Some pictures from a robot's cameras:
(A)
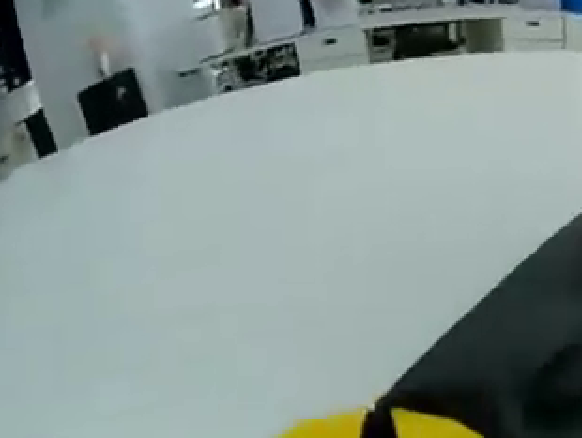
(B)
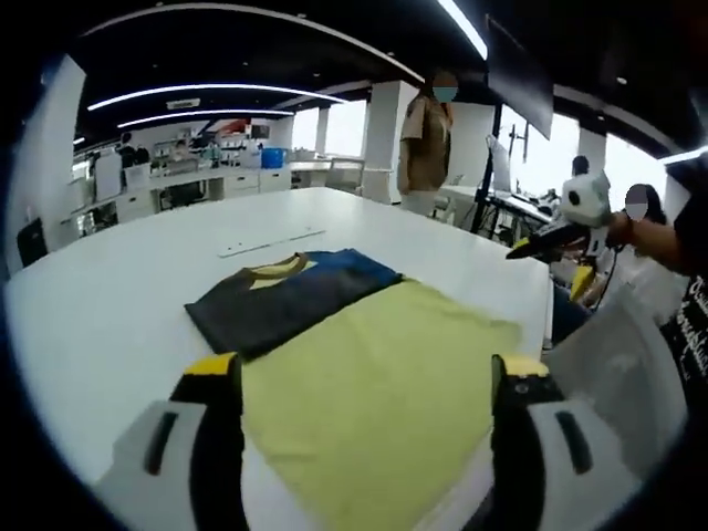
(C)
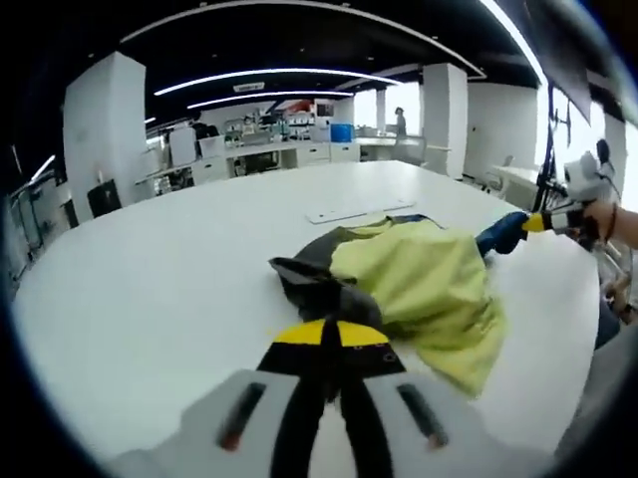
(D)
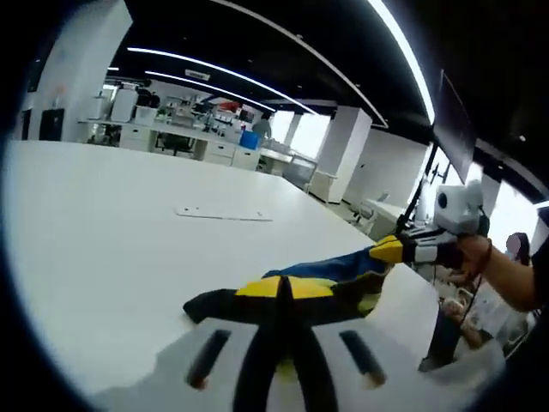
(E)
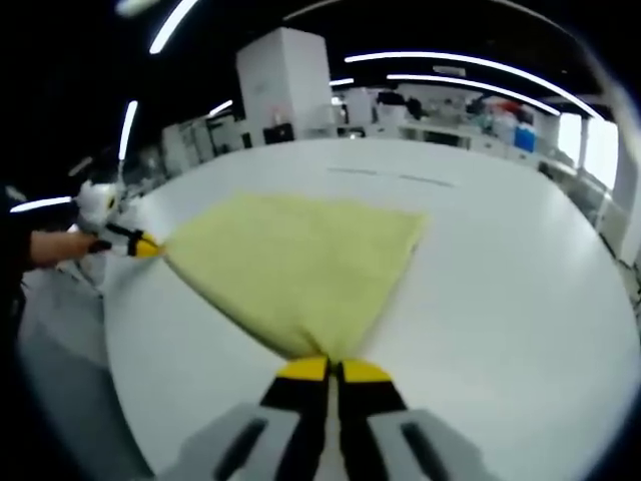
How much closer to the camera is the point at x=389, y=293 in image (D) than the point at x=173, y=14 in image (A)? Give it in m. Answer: 2.18 m.
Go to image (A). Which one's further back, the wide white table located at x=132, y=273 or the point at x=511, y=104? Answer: The point at x=511, y=104.
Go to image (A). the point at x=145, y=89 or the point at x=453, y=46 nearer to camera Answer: The point at x=145, y=89.
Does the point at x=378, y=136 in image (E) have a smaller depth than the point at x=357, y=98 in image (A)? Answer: Nope.
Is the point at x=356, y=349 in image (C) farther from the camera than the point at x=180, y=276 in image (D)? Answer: Nope.
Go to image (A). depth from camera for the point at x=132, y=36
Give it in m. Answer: 2.15 m.
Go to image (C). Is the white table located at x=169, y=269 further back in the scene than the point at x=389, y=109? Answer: Nope.
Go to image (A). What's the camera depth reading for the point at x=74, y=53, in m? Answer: 2.22 m.
